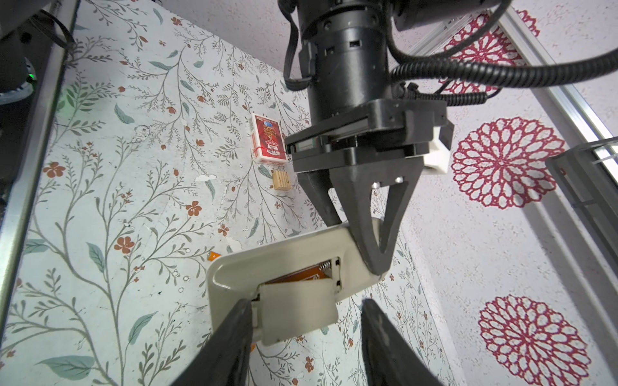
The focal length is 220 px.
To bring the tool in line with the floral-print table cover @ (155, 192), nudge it left.
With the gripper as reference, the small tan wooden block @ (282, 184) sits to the left.
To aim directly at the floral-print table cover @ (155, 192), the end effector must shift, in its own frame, down.
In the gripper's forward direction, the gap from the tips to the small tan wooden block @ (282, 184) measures 28.6 cm.
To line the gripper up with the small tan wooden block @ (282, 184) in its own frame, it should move 4.0 cm to the left and 8.1 cm down.
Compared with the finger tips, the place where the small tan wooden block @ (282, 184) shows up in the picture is higher.
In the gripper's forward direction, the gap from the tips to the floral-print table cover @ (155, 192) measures 16.9 cm.
